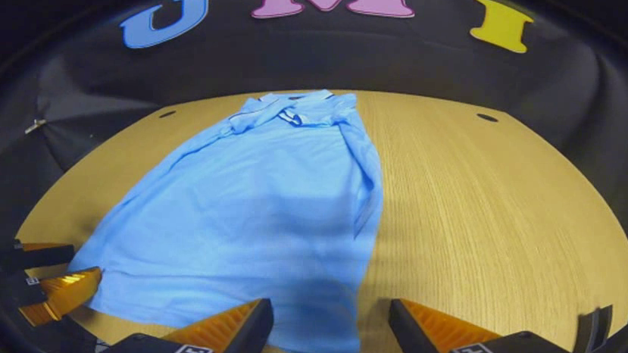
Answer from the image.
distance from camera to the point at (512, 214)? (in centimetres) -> That's 19.0cm.
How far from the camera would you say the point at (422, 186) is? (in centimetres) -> It's about 23.8cm away.
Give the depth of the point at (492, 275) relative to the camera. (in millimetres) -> 135mm from the camera.
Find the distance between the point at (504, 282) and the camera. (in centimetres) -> 12.5cm, roughly.
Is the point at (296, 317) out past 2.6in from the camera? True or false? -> true
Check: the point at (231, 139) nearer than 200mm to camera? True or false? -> false
